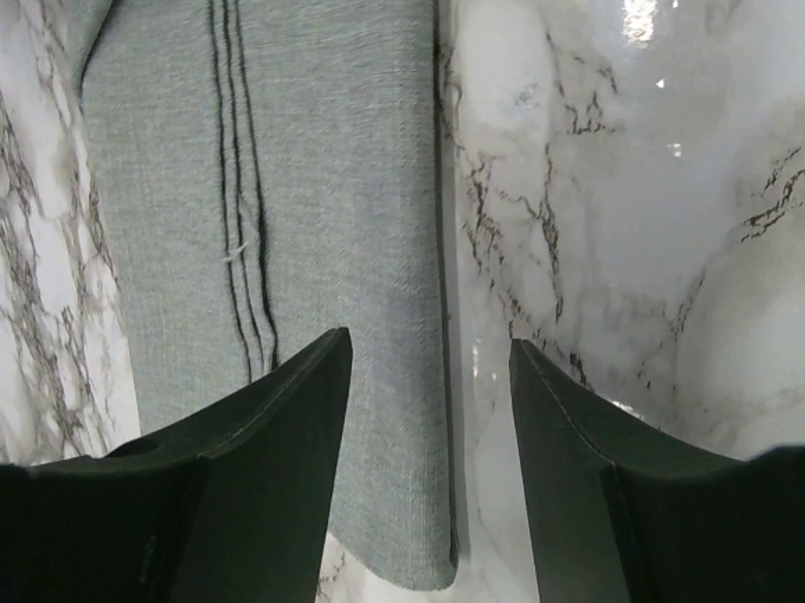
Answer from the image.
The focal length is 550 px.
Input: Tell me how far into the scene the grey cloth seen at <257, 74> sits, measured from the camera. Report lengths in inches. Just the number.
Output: 7.4
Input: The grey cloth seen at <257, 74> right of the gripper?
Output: no
